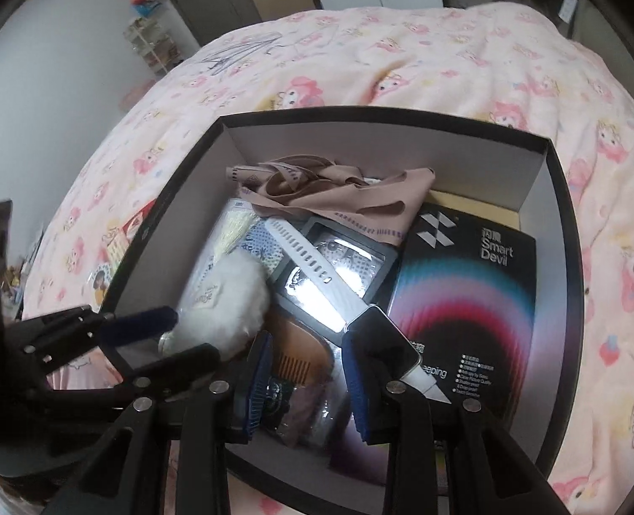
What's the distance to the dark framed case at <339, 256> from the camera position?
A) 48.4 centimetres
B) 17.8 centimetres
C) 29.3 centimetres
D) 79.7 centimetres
B)

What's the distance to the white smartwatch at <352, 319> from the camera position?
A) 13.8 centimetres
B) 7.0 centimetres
A)

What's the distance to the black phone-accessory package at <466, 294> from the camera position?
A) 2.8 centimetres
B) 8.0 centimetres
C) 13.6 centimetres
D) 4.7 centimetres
C)

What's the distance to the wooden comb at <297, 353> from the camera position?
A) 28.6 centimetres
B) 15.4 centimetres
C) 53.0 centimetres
B)

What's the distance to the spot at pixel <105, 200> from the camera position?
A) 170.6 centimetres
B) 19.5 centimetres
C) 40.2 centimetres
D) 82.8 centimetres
C)

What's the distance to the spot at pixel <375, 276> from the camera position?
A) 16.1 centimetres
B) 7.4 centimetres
A)

